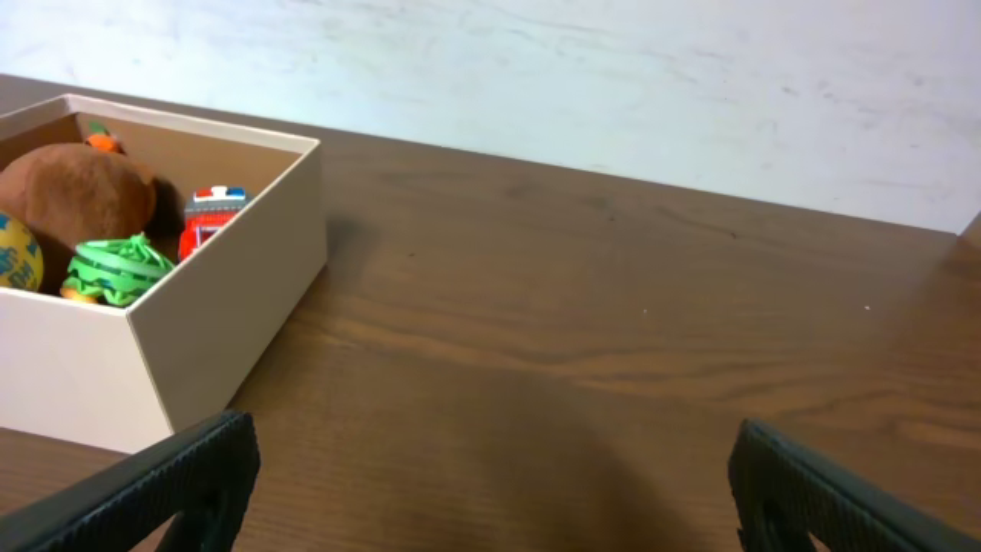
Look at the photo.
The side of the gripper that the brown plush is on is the left.
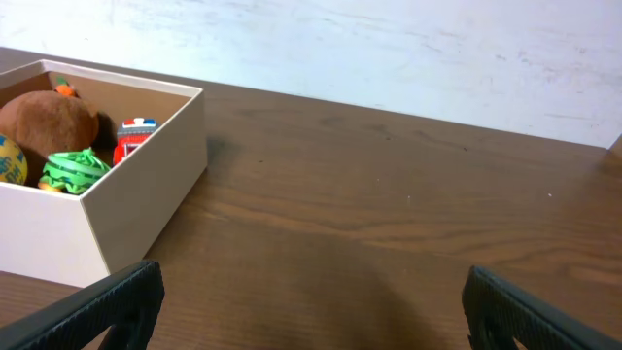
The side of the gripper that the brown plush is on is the left.
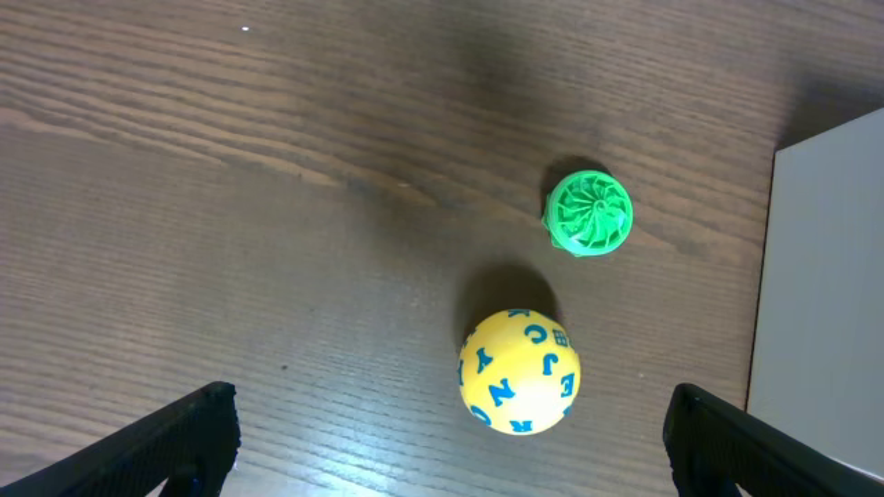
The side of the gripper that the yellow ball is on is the right.
